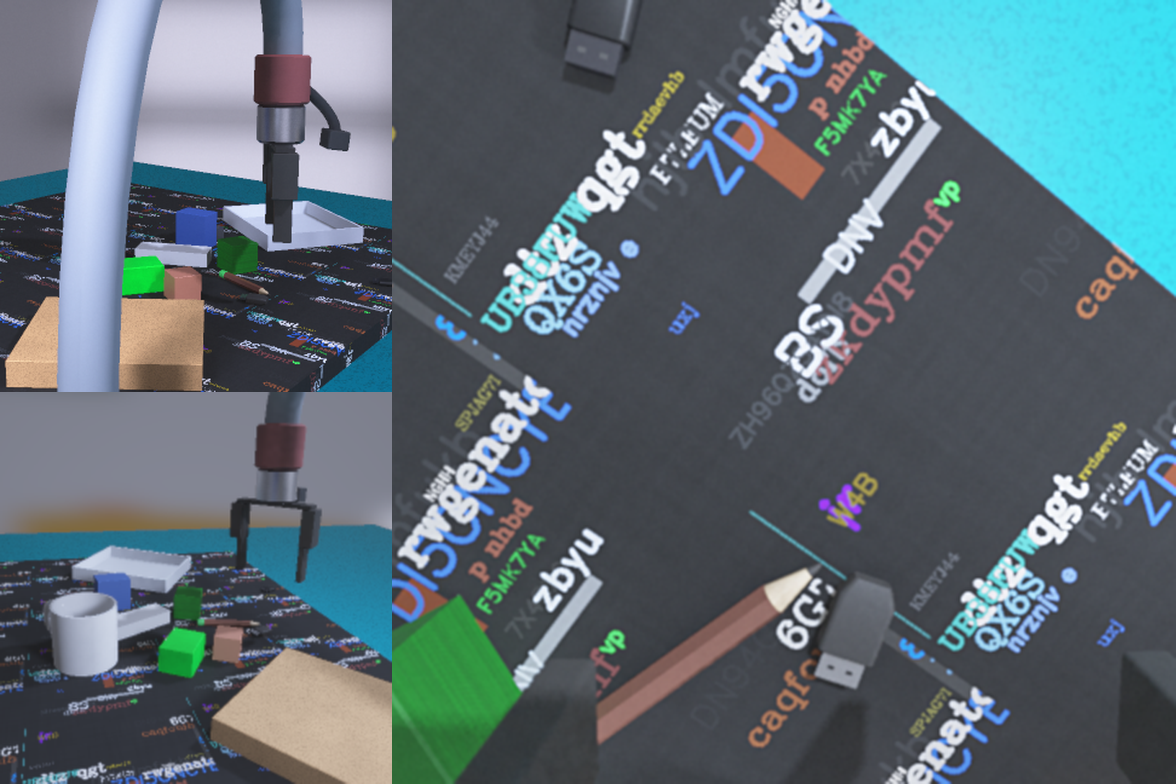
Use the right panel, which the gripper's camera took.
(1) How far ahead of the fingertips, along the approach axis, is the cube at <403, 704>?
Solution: 4.4 centimetres.
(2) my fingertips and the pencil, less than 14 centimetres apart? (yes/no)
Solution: Yes.
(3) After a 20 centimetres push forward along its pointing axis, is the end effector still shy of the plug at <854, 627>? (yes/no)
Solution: No.
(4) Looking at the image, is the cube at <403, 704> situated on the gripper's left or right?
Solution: Left.
